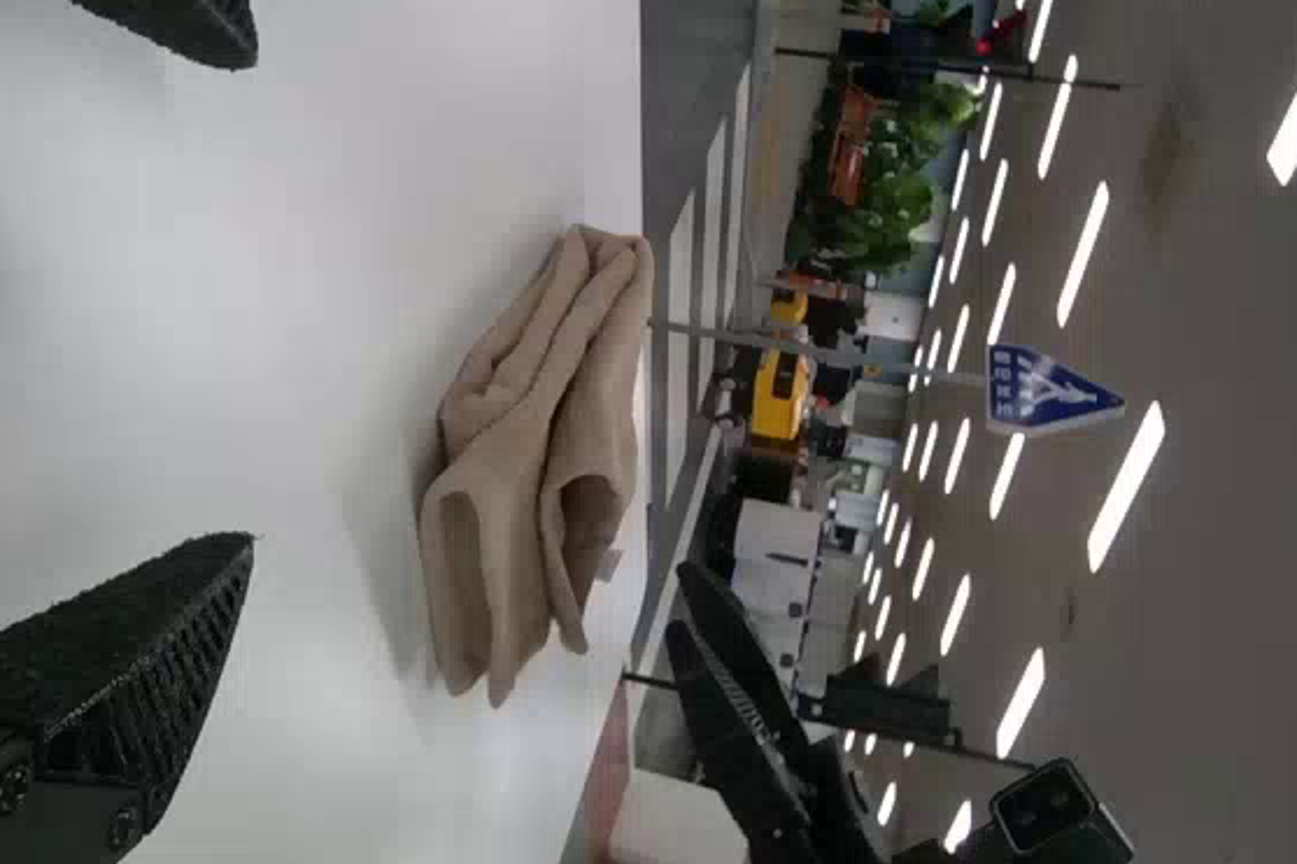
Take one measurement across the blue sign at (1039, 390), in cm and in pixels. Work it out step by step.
Actual size ≈ 44.3 cm
Edge pixels: (988, 390), (1109, 390)
Size in pixels = 1109 − 988 = 121 px
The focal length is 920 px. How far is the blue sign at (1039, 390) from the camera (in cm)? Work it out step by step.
Distance = focal length × actual size ÷ size in pixels = 920 × 44.3 ÷ 121 = 336.8 cm
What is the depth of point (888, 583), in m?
9.607
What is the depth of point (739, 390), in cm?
776.1
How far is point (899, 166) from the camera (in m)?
10.202
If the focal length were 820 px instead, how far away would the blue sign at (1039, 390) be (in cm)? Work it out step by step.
Distance = focal length × actual size ÷ size in pixels = 820 × 44.3 ÷ 121 = 300.2 cm
